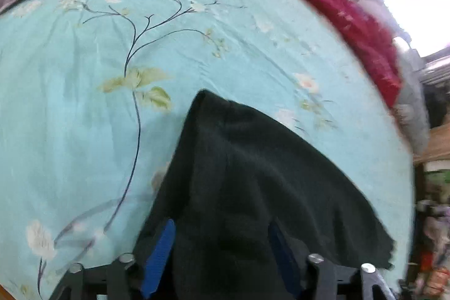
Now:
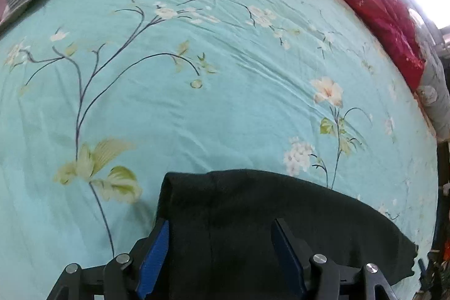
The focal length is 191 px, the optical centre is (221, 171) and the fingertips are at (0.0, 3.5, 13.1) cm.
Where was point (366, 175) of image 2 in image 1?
[339, 151]
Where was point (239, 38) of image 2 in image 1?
[246, 34]
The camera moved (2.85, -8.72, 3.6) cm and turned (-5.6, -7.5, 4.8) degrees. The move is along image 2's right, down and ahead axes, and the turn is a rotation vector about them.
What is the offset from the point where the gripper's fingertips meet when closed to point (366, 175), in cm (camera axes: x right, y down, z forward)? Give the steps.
Same point in image 1: (339, 151)
Lens distortion: too large to triangulate
Depth by eye: about 22.7 cm
Right of the camera: about 21.9 cm
Down from the camera: about 0.6 cm
Offset = (right, down, depth) - fingertips = (21.9, 0.6, 22.7) - (0.0, 3.5, 13.1) = (21.9, -2.9, 9.6) cm
Would the fingertips close on that exact spot? no
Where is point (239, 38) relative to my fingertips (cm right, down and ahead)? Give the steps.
Same point in image 1: (246, 34)
Lens distortion: too large to triangulate
Depth by eye: about 17.2 cm
Right of the camera: about 1.9 cm
Down from the camera: about -14.7 cm
Offset = (right, down, depth) - fingertips = (1.9, -14.7, 17.2) - (0.0, 3.5, 13.1) = (1.9, -18.2, 4.1) cm
Would the fingertips close on that exact spot? no
